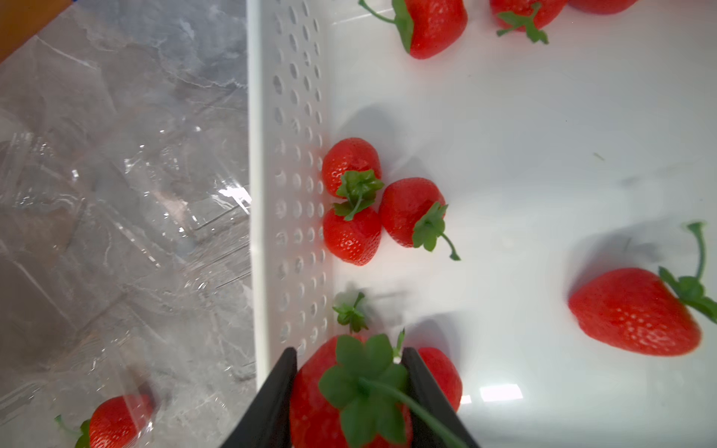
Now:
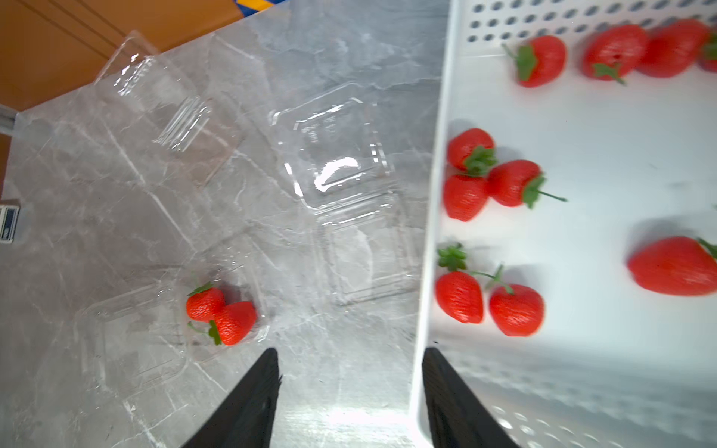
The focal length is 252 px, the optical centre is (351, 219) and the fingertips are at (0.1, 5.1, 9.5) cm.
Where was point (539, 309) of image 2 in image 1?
[456, 384]
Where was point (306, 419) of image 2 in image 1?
out of view
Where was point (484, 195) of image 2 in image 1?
[373, 233]
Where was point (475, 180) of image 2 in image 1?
[349, 223]
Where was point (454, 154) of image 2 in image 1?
[328, 180]
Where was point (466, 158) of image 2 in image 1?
[339, 186]
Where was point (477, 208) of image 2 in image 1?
[369, 249]
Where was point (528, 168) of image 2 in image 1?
[423, 193]
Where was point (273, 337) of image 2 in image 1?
[174, 423]
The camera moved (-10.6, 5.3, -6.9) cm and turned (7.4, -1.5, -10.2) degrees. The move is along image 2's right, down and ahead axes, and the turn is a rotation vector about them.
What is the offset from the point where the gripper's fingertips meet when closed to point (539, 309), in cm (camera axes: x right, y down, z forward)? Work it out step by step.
Match in image 1: (456, 384)
Lens distortion: small
Without the rotation = (456, 384) rotated by (-7.4, 1.5, 10.2) degrees = (438, 457)
Parallax in y = 457 - 309 = 148 px
Pixels from centre = 457 - 219 = 238 px
Depth = (focal length × move down - pixels from centre × move ahead) / parallax = (252 × 5.3 - 238 × (-6.9)) / 148 = (1335.6 - (-1642.2)) / 148 = 2977.8 / 148 = 20.1 cm
Right of the camera ≈ 15.1 cm
Down from the camera ≈ 6.8 cm
Offset = (right, down, depth) - fingertips = (15.1, 6.8, 20.1) - (0.1, 5.1, 9.5) = (15.0, 1.7, 10.6) cm
Between the fingers? no
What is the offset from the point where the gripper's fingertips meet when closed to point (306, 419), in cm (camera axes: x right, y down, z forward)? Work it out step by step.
Match in image 1: out of view, so can't triangulate
Estimated depth ≈ 26.5 cm
Right of the camera ≈ -4.8 cm
Down from the camera ≈ 19.7 cm
Offset = (right, down, depth) - fingertips = (-4.8, 19.7, 26.5) - (0.1, 5.1, 9.5) = (-4.9, 14.6, 17.0) cm
Between the fingers? no
